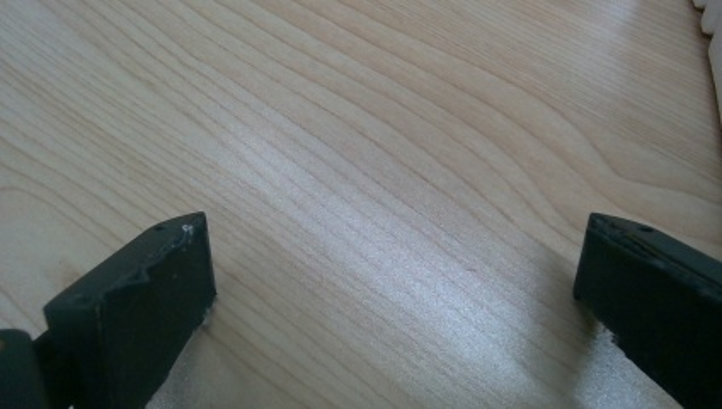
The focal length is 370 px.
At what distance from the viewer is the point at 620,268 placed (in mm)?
72

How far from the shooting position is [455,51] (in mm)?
137

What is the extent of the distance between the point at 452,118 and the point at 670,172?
6.9 centimetres

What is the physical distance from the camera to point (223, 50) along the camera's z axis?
138 millimetres

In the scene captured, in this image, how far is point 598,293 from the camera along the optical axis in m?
0.078

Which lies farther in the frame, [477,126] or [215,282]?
[477,126]

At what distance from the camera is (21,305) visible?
9.8 cm

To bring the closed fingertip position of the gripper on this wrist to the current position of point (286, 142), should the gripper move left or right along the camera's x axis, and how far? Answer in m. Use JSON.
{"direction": "left", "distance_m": 0.033}

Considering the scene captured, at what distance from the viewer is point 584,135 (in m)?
0.120

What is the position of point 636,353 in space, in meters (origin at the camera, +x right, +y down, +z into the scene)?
(0.052, 0.028, 0.070)

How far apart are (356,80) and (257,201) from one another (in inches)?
2.20

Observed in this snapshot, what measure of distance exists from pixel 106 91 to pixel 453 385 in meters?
0.146

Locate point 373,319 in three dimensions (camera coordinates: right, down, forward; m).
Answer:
(0.003, 0.030, 0.096)

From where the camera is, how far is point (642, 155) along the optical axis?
0.383ft

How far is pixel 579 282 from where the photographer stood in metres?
0.090

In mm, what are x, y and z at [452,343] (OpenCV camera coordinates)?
(23, 35, 93)

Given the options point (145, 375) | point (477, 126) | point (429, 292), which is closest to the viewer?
point (145, 375)

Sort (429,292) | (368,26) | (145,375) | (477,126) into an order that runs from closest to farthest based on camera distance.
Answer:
1. (145,375)
2. (429,292)
3. (477,126)
4. (368,26)

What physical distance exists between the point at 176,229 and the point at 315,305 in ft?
0.132

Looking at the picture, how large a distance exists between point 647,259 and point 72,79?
178 millimetres

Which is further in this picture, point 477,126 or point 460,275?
point 477,126

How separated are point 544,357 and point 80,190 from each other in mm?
140

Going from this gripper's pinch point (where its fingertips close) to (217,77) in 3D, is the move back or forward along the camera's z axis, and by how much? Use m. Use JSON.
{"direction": "forward", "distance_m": 0.020}

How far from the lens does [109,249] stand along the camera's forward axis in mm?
105

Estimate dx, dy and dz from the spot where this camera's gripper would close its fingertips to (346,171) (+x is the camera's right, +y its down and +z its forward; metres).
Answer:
(-0.013, -0.017, 0.003)

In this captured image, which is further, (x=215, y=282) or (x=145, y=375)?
(x=215, y=282)

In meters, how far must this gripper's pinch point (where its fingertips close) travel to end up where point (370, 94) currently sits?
0.048
